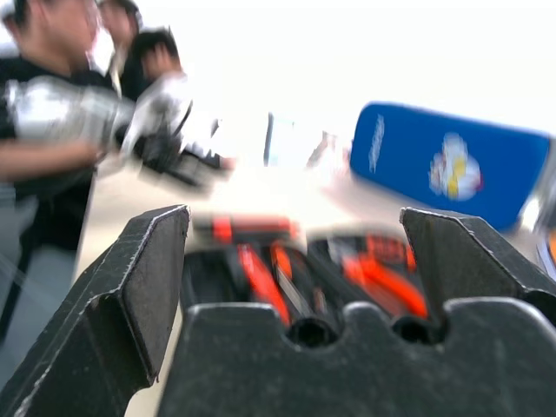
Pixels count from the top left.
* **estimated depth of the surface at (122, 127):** 15.5 inches
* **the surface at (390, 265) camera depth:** 15.0 inches
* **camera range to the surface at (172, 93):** 13.7 inches
